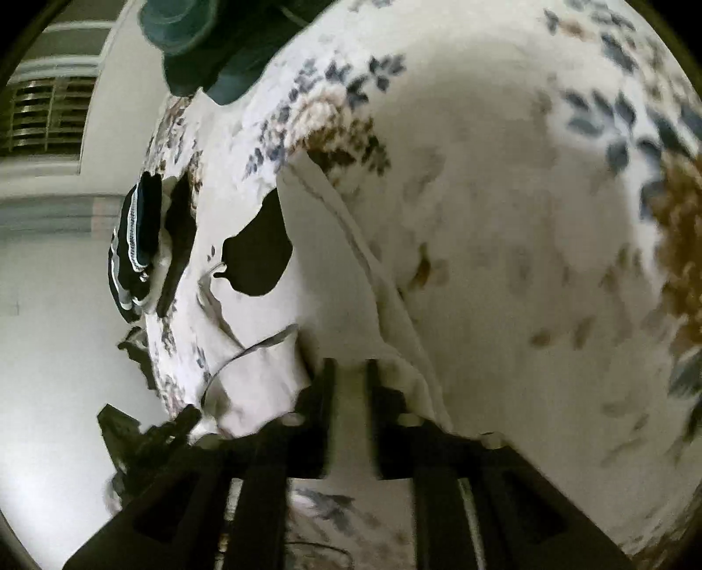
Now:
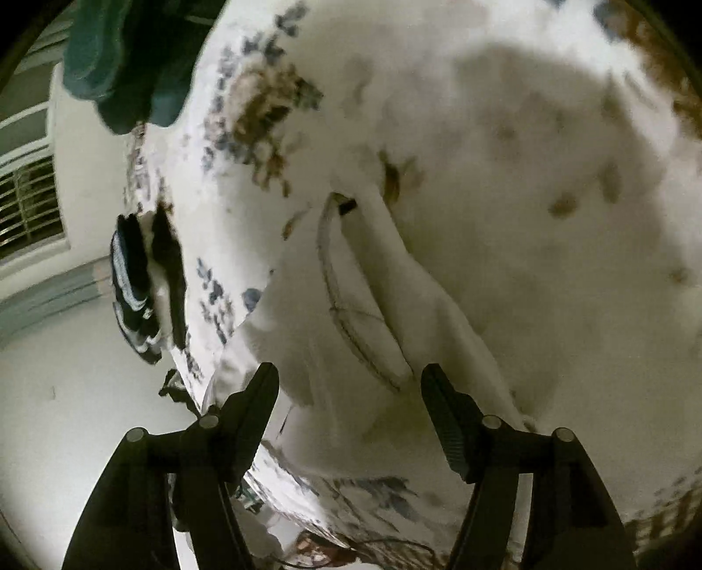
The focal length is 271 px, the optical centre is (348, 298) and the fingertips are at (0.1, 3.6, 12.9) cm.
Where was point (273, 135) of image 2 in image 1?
[330, 175]
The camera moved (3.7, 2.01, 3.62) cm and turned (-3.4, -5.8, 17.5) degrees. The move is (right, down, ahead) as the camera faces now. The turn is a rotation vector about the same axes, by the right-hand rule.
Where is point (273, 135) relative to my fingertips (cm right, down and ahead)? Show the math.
In image 1: (330, 175)
Lens distortion: too large to triangulate
Estimated depth ≈ 20.5 cm
Right of the camera ≈ -6.8 cm
Down from the camera ≈ -14.7 cm
Offset = (right, down, depth) - fingertips = (-6.8, -14.7, 20.5) - (0.1, 3.6, 12.9) = (-6.9, -18.3, 7.6) cm
Would closing now pinch that exact spot? no
